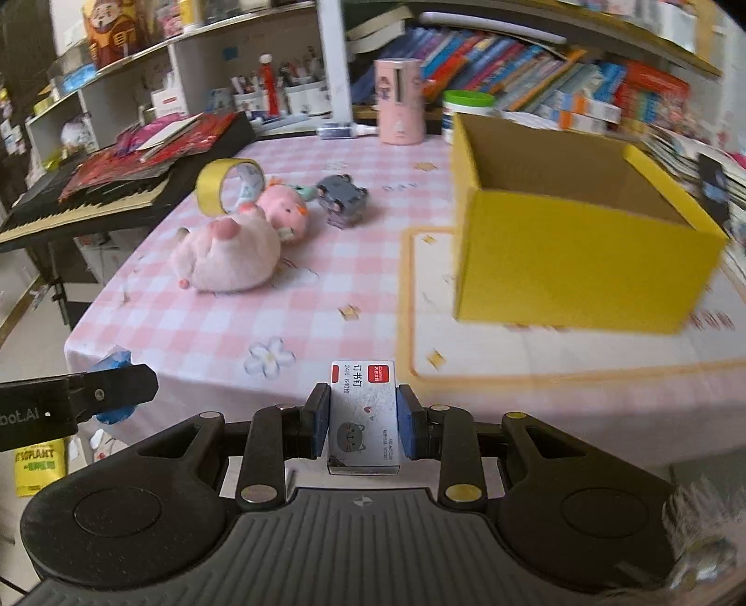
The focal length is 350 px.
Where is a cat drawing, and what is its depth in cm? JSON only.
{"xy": [349, 437], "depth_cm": 12.0}
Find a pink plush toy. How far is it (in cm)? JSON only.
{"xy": [229, 257], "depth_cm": 28.1}
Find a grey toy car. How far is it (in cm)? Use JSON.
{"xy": [340, 198], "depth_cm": 36.9}
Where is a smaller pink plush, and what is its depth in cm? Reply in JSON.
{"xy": [284, 210], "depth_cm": 35.5}
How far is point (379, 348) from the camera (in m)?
0.27
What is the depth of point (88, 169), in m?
0.62
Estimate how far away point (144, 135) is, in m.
0.65
